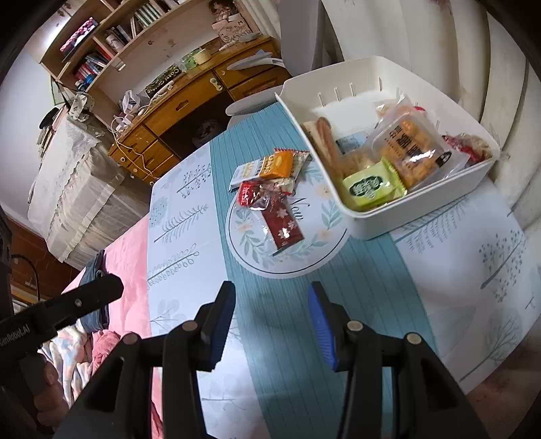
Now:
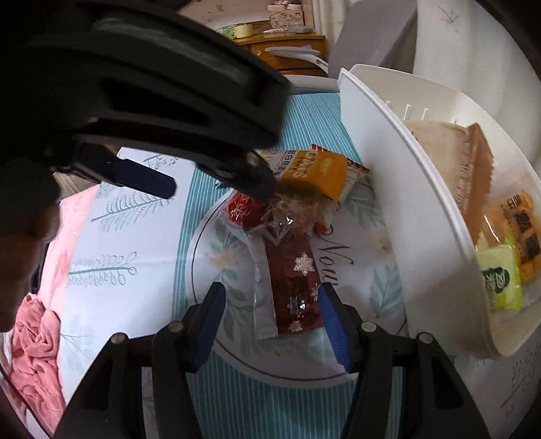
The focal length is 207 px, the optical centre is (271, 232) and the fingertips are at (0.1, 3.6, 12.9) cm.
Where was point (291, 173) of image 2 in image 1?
[263, 171]
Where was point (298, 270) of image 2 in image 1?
[278, 217]
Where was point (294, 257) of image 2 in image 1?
[276, 211]
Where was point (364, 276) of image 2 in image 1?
[317, 210]
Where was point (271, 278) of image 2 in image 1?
[268, 226]
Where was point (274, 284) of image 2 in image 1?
[270, 228]
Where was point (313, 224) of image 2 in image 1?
[282, 193]
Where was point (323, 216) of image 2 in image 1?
[287, 188]
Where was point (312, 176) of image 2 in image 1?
[273, 170]
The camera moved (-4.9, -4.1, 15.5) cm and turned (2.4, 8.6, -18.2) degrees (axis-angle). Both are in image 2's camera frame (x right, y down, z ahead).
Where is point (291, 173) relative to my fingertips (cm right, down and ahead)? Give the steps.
In image 1: (263, 171)
Lens distortion: small
Without the rotation = (263, 171) rotated by (-2.4, -8.6, 18.2) degrees = (251, 175)
Shift in x = 251 - 291 = -40 px
Pixels from centre = 251 - 271 = -20 px
Depth = (focal length * move right - pixels from centre * move ahead) / shift = (207 * (-4.9) - (-20) * 15.5) / (-40) = (-1014.3 - (-310)) / (-40) = -704.3 / (-40) = 17.6 cm
Right of the camera: about 1.8 cm
Down from the camera: about -5.2 cm
Offset = (right, down, depth) - fingertips = (1.8, -5.2, 17.6) - (0.1, 3.6, 12.9) = (1.7, -8.8, 4.7) cm
Between the fingers? no
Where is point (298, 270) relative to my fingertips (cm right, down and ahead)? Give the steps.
In image 1: (278, 217)
Lens distortion: small
Without the rotation = (278, 217) rotated by (-2.4, -8.6, 18.2) degrees = (250, 224)
Shift in x = 250 - 298 = -48 px
Pixels from centre = 250 - 271 = -21 px
Depth = (focal length * move right - pixels from centre * move ahead) / shift = (207 * (-4.9) - (-21) * 15.5) / (-48) = (-1014.3 - (-325.5)) / (-48) = -688.8 / (-48) = 14.3 cm
Right of the camera = (x - centre x) * depth / focal length = (298 - 271) * 14.3 / 207 = 1.9 cm
Down from the camera = (y - centre y) * depth / focal length = (270 - 232) * 14.3 / 207 = 2.6 cm
Offset = (right, down, depth) - fingertips = (1.9, 2.6, 14.3) - (0.1, 3.6, 12.9) = (1.8, -1.0, 1.4) cm
Between the fingers? maybe
